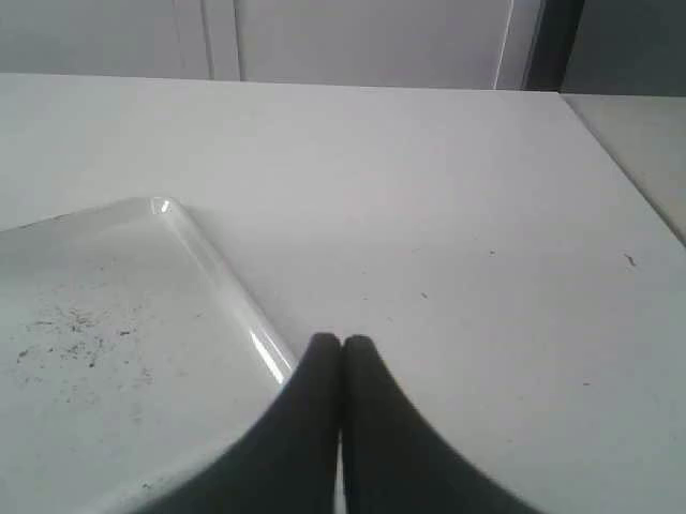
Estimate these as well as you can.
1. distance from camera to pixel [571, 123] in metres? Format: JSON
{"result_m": 0.615}
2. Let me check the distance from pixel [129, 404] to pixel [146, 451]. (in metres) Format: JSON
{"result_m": 0.033}
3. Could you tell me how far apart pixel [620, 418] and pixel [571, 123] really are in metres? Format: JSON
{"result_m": 0.411}
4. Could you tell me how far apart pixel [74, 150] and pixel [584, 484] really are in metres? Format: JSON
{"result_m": 0.510}
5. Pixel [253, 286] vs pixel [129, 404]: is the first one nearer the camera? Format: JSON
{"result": false}
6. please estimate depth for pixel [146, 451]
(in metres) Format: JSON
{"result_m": 0.267}
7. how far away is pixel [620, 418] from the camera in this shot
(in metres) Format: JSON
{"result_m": 0.294}
